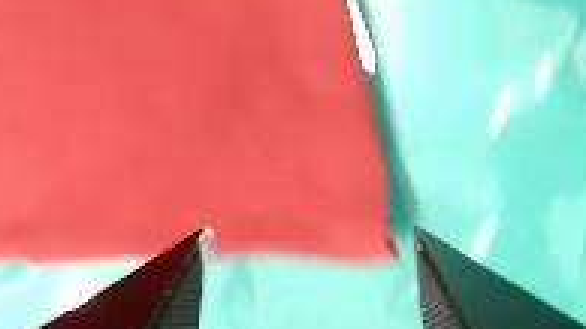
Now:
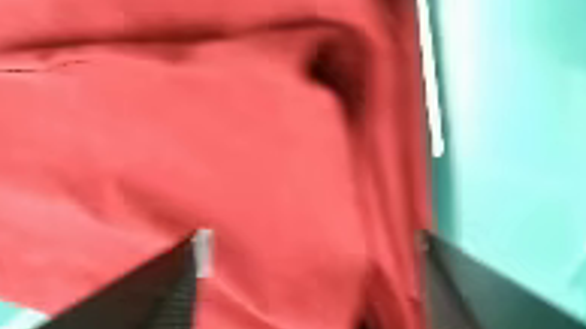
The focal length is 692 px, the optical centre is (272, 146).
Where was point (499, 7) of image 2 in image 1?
out of view
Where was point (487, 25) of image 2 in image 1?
out of view
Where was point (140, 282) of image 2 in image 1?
on the gripper
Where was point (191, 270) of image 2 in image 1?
on the gripper
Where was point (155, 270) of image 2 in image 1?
on the gripper
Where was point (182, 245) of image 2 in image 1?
on the gripper
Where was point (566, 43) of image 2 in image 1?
out of view
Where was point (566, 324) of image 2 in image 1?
on the gripper
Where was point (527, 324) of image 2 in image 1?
on the gripper
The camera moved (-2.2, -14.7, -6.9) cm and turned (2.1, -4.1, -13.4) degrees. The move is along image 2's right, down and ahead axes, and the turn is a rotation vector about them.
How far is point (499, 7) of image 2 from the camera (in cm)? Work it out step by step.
Match in image 1: out of view, so can't triangulate
Depth by eye ≈ 19.7 cm
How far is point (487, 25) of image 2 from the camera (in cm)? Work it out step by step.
Match in image 1: out of view, so can't triangulate
Depth by eye ≈ 20.1 cm
